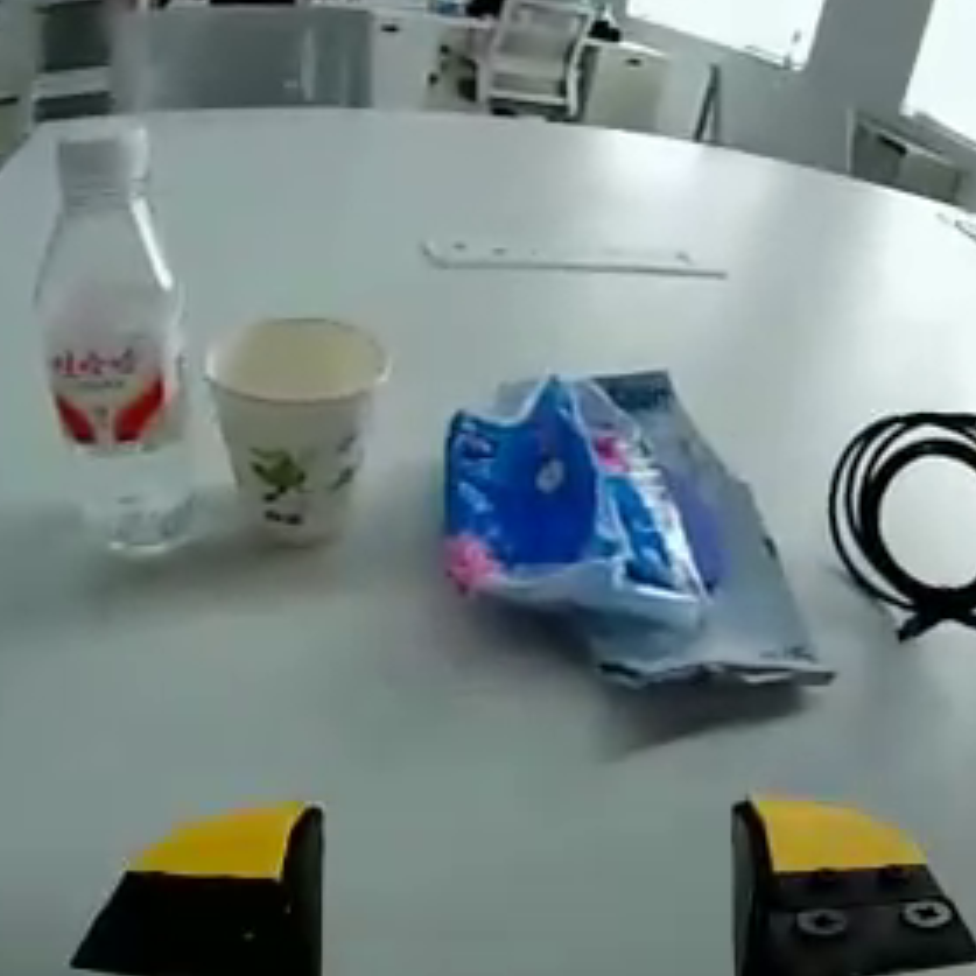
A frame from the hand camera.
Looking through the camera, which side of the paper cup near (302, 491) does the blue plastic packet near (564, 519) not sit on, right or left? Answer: Left.
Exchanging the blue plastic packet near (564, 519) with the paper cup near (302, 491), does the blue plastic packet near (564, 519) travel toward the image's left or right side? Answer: Left.
